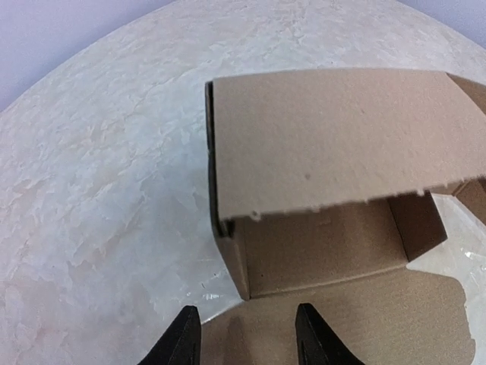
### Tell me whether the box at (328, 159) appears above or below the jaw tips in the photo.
above

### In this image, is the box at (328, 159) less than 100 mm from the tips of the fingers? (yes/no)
yes

